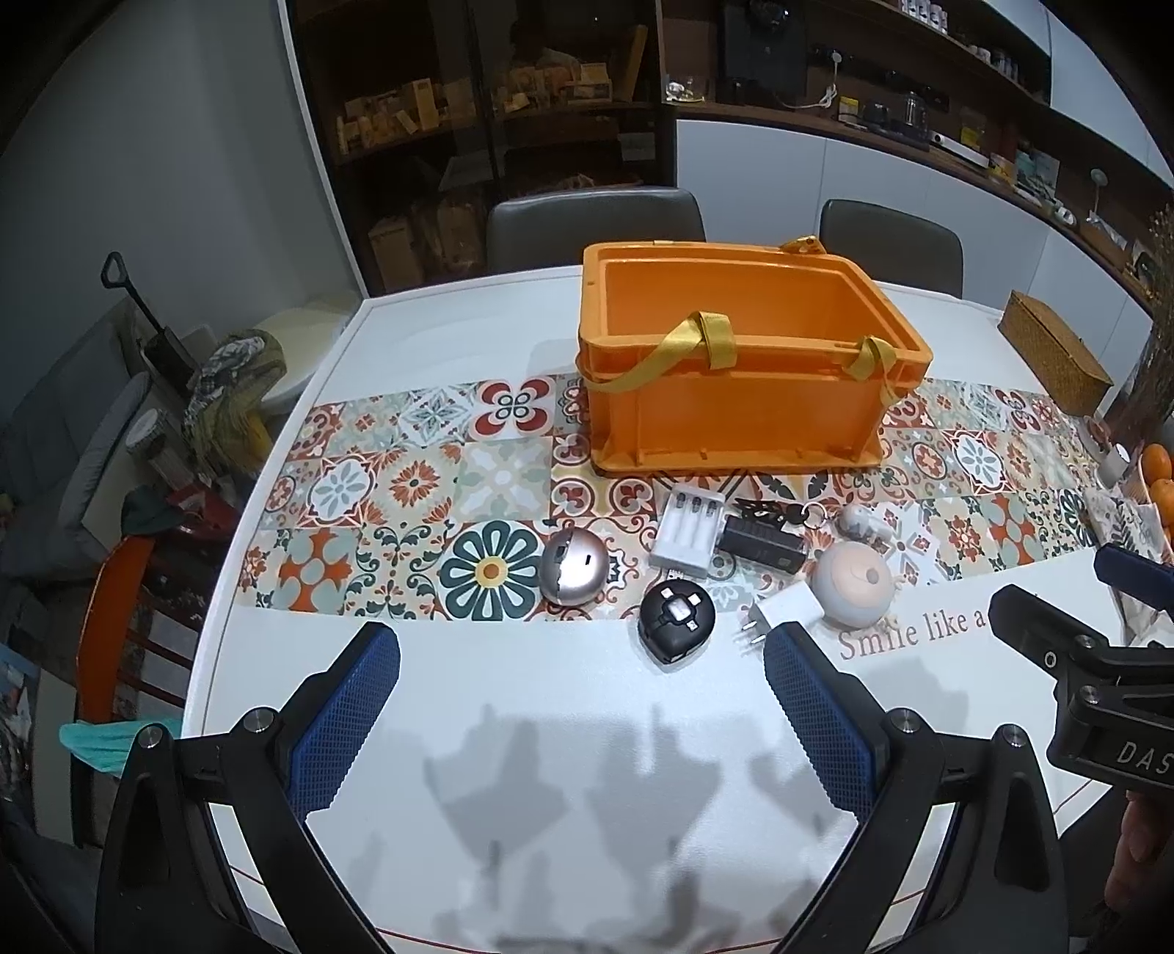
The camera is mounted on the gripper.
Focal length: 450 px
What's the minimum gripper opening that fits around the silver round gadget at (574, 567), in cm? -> ~5.2 centimetres
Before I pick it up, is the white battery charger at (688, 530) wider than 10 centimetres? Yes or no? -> no
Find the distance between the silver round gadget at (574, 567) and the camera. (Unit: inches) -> ~13.0 inches
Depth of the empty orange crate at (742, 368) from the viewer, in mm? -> ~309 millimetres
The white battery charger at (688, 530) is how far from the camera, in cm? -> ~36.6 centimetres
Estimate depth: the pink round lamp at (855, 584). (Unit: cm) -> ~29.3 centimetres
